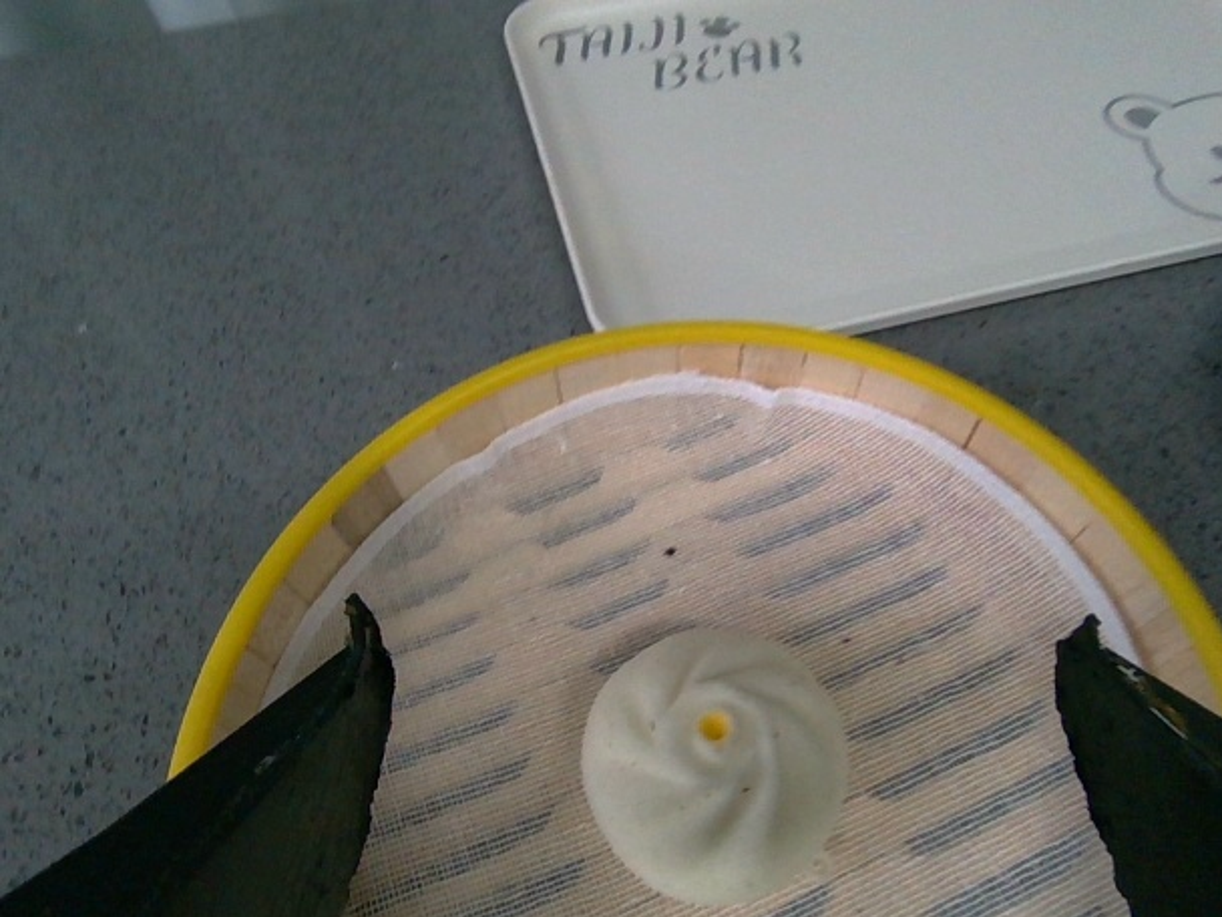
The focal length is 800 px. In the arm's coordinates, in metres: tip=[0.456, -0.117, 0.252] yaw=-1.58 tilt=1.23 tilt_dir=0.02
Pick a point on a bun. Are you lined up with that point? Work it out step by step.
Bun: at (714, 761)
Spot straight below the gripper: (714, 837)
Gap right in the image ≈ 0.001 m
Gap up in the image ≈ 0.013 m
Image right, in the arm's axes = (cos(yaw), sin(yaw)) = (cos(-1.58), sin(-1.58)) = (-0.009, -1.000)
Image up, in the arm's axes = (-sin(yaw), cos(yaw)) = (1.000, -0.009)
Move = gap right × image right + gap up × image up = 0.001 × (-0.009, -1.000) + 0.013 × (1.000, -0.009) = (0.013, -0.001) m
New position = tip + move = (0.456, -0.117) + (0.013, -0.001) = (0.469, -0.118) m
Distance to move = √(0.013² + (-0.001)²) = 0.013 m
Lined up (within 0.02 m)? 0.013 < 0.02, so yes
